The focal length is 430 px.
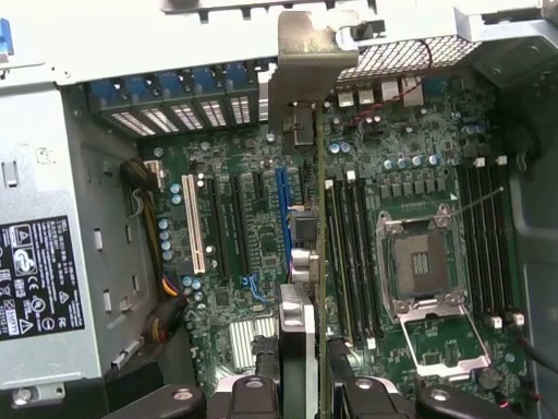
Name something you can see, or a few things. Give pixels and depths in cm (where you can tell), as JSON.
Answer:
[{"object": "bracket", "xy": [312, 58]}, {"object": "bare CPU socket", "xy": [425, 260], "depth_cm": 39.0}, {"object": "motherboard", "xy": [243, 229], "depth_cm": 37.9}, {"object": "gpu", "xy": [301, 315]}]

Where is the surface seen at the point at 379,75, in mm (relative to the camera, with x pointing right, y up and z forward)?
(83, 110, 356)

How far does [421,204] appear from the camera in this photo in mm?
391

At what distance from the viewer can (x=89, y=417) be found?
23.5cm

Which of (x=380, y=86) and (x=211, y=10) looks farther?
(x=211, y=10)

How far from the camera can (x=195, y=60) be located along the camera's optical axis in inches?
9.26

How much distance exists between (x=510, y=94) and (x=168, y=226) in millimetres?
320

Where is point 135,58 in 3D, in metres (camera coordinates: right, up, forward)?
(-0.078, 0.082, 0.233)

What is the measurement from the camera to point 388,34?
241 mm

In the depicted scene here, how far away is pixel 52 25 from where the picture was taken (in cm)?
39.6

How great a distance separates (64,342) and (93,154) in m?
0.115

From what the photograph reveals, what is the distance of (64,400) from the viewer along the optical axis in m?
0.235

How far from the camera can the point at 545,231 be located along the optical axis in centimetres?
35.9

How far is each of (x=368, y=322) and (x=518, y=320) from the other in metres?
0.131

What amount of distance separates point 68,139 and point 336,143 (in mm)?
227

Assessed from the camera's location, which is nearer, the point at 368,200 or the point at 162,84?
the point at 162,84

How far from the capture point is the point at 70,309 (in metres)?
0.236
